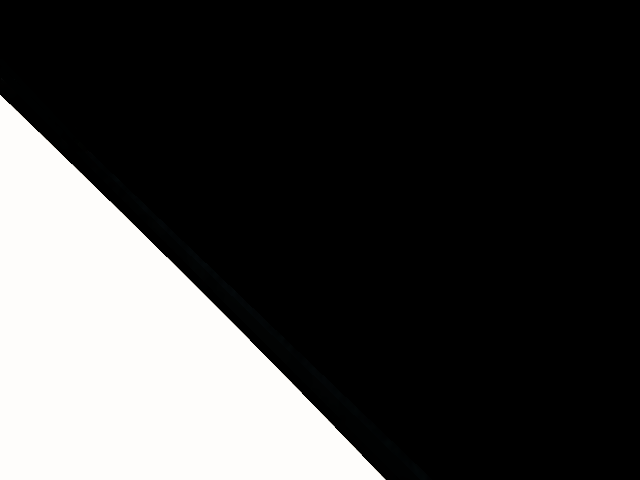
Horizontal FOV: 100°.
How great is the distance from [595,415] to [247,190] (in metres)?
0.260

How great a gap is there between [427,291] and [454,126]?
0.098m

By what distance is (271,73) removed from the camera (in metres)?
0.119

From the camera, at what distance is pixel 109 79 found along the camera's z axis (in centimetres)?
30.6

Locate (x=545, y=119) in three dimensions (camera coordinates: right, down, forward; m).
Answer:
(0.054, -0.029, 0.065)

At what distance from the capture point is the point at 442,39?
0.068 metres

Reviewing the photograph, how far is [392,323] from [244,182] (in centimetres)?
17.4

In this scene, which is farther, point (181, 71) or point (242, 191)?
point (242, 191)

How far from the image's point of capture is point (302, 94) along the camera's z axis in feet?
0.376

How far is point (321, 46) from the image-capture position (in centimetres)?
9.3

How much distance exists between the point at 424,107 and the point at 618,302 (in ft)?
0.278

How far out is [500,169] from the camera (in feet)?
0.262

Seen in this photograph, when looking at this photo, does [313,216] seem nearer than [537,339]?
No

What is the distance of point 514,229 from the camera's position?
3.54 inches

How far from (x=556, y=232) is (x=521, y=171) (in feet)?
0.075

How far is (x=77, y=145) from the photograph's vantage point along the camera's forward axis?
2246mm

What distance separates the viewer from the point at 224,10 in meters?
0.112

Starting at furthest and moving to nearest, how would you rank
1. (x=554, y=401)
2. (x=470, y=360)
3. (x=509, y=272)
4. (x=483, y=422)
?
(x=483, y=422) → (x=470, y=360) → (x=554, y=401) → (x=509, y=272)

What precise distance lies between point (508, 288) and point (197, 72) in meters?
0.200

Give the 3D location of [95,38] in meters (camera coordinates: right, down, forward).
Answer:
(-0.205, -0.184, 0.245)

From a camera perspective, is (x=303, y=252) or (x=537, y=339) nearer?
(x=537, y=339)

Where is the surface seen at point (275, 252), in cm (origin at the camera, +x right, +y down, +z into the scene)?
(-5.4, 1.5, 32.4)

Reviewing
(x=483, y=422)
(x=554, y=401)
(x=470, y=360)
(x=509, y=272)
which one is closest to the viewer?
(x=509, y=272)
